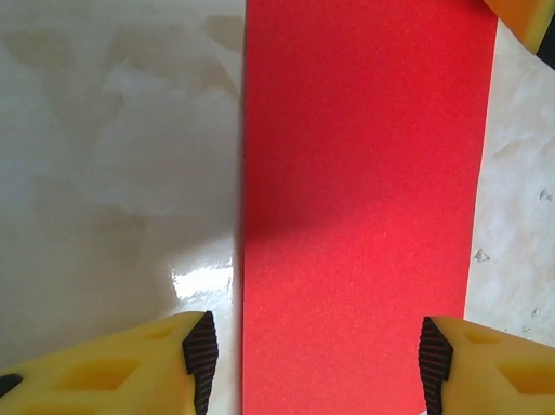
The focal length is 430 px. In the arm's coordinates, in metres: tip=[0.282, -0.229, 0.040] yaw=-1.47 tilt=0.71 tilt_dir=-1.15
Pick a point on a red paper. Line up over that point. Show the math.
Red paper: at (371, 30)
Where the gripper would land: (255, 288)
Offset right in the image ≈ 0.038 m
Offset up in the image ≈ 0.067 m
Image right, in the arm's axes = (cos(yaw), sin(yaw)) = (cos(-1.47), sin(-1.47)) = (0.101, -0.995)
Image up, in the arm's axes = (-sin(yaw), cos(yaw)) = (0.995, 0.101)
Move = offset right × image right + offset up × image up = 0.038 × (0.101, -0.995) + 0.067 × (0.995, 0.101) = (0.071, -0.031) m
Goal = tip + move = (0.282, -0.229) + (0.071, -0.031) = (0.353, -0.260) m
Length of the move = √(0.071² + (-0.031)²) = 0.077 m
Lined up before moving (within 0.02 m)? 0.077 ≥ 0.02, so no
